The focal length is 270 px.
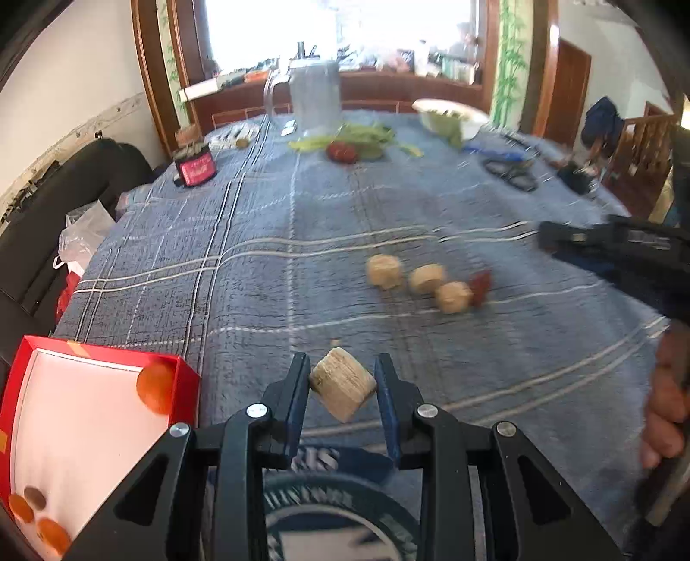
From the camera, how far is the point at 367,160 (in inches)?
13.01

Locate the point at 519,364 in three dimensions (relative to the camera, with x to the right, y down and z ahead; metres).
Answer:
(0.121, 0.049, 0.147)

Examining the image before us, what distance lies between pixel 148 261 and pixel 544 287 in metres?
0.389

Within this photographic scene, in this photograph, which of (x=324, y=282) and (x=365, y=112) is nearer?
(x=324, y=282)

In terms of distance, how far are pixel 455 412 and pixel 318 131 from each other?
1.334ft

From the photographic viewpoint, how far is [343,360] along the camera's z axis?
0.363ft

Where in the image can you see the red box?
[104, 427]

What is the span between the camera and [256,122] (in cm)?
47.1

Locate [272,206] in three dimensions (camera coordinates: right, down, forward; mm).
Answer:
(-74, -91, 265)

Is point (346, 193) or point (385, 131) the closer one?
point (346, 193)

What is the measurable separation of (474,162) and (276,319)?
36.5cm

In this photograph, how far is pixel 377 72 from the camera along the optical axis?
2.163 ft

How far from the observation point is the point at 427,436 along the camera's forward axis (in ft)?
0.229

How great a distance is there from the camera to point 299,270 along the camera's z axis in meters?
0.207

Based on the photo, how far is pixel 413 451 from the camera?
0.214 ft

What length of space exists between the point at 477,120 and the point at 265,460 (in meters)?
0.583

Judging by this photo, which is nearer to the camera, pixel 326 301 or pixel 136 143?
pixel 326 301

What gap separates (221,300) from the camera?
0.620 ft
